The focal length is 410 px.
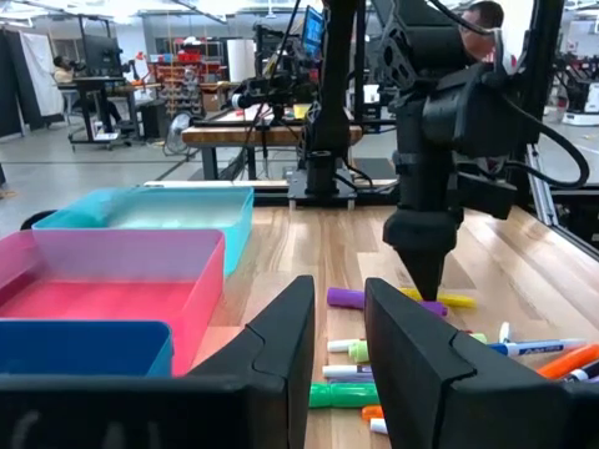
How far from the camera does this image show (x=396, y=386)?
8.0cm

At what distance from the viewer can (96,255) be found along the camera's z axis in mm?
495

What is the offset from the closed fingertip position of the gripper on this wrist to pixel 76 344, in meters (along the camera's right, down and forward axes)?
(-0.188, 0.075, 0.209)

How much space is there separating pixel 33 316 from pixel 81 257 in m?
0.093

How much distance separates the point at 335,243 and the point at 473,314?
21.2 cm

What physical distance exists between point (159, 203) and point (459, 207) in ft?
1.574

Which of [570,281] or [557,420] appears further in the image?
[570,281]

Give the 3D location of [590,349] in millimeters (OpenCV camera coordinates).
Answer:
(242, 104, 325)

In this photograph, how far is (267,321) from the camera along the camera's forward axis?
77 millimetres

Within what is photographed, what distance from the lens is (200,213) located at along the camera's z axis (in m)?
0.662

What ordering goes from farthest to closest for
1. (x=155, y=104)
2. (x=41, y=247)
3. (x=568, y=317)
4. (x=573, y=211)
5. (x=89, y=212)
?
(x=155, y=104)
(x=573, y=211)
(x=89, y=212)
(x=41, y=247)
(x=568, y=317)

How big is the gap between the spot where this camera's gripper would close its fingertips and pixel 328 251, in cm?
41.6

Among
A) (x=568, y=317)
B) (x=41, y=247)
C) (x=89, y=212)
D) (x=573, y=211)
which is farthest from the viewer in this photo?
(x=573, y=211)

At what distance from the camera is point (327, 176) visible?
0.733m

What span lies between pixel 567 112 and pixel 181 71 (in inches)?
152.82

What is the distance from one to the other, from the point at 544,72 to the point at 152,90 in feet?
13.781

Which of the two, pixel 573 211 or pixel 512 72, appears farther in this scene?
pixel 573 211

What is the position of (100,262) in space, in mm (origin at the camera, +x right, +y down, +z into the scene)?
(-244, 47, 499)

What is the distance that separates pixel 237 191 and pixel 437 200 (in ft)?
1.157

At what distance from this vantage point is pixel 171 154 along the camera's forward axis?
387.3 cm

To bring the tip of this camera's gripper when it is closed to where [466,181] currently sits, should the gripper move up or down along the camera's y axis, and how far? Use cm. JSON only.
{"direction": "up", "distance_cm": 6.0}

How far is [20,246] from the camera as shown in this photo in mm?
489

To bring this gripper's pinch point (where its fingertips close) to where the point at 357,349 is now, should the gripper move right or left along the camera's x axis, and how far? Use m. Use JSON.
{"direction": "right", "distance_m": 0.036}

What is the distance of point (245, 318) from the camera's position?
0.394m

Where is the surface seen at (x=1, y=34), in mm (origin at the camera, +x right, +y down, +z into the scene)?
(-2664, -1704, 3662)

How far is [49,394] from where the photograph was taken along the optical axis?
0.114 ft

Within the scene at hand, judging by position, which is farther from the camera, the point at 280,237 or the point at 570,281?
the point at 280,237
